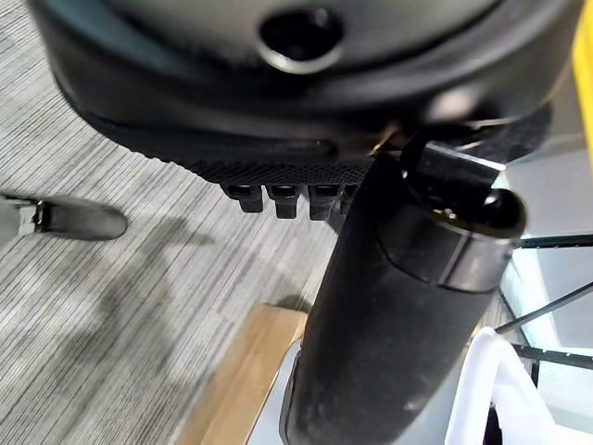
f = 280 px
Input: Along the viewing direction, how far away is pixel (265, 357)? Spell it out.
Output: fifty-one centimetres
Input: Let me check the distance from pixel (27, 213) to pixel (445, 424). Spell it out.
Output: sixty centimetres
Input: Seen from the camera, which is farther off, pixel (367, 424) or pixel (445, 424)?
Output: pixel (445, 424)
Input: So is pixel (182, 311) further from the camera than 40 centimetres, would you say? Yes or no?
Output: yes
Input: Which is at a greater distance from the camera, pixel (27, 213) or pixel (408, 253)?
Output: pixel (27, 213)
